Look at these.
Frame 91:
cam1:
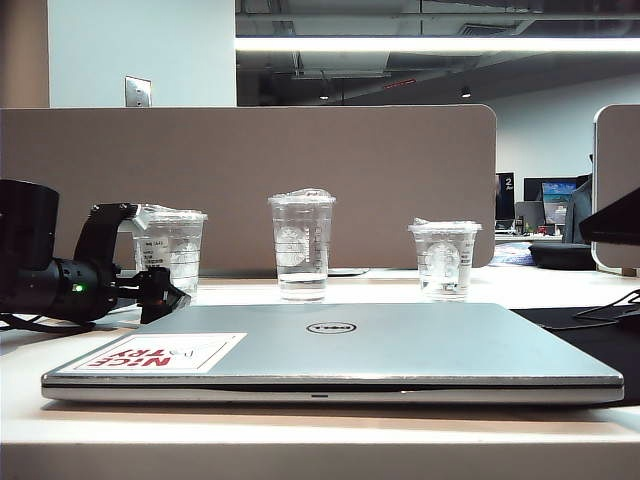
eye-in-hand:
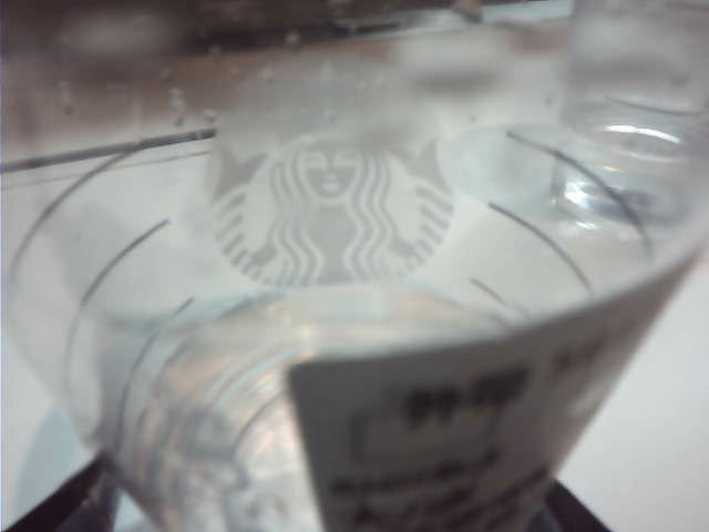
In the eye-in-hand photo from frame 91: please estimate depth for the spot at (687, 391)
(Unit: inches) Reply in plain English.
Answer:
About 5.8 inches.
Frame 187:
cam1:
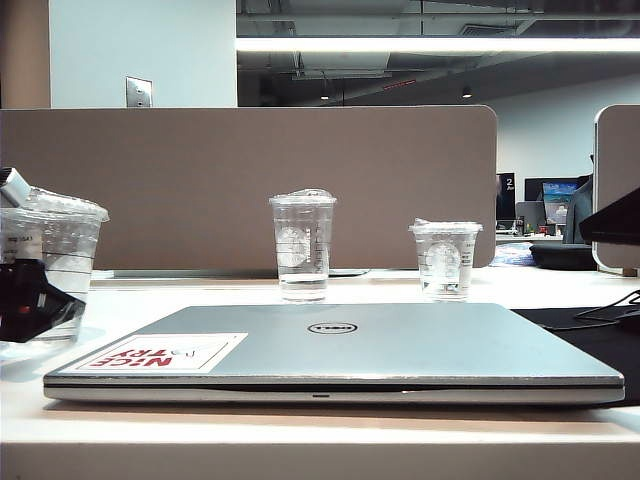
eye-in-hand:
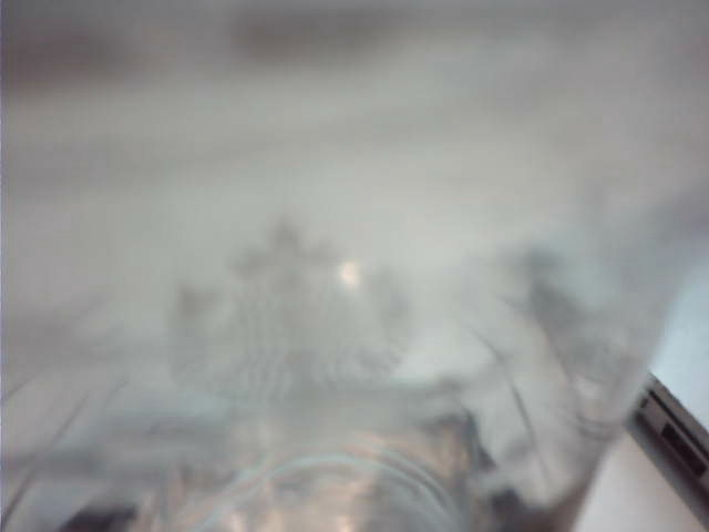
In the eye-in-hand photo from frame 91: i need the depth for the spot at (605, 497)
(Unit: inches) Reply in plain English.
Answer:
About 4.8 inches from the camera.
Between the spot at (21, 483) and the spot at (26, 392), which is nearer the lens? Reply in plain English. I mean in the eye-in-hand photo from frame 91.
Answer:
The spot at (21, 483), I think.
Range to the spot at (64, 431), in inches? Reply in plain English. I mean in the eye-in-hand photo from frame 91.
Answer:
Maybe 5.3 inches.
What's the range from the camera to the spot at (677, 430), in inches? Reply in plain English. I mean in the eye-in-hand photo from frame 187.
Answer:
Its depth is about 5.4 inches.
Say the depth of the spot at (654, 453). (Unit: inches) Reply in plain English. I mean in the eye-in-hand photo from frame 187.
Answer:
Somewhere near 5.7 inches.
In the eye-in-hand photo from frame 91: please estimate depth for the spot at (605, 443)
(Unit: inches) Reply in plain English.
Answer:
The spot at (605, 443) sits about 5.3 inches away.
